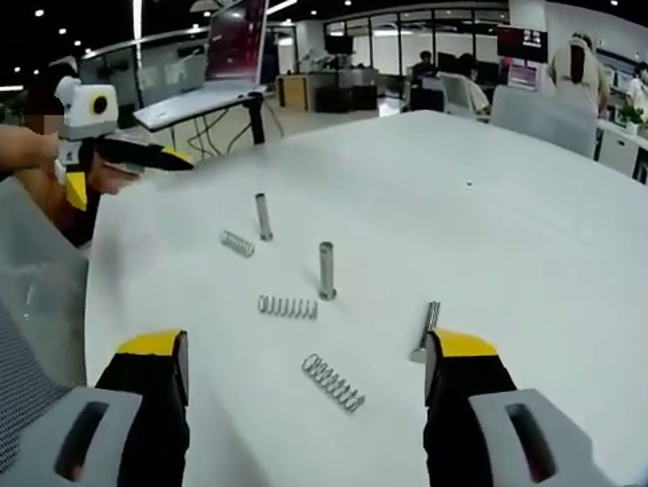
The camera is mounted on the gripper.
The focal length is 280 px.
which nearer point [273, 200] vs point [344, 92]:
point [273, 200]
point [442, 280] range from camera:
27.1 centimetres
lens-to-point [270, 150] distance:
64.6 centimetres
viewer distance to point [175, 372]:
10.6 centimetres
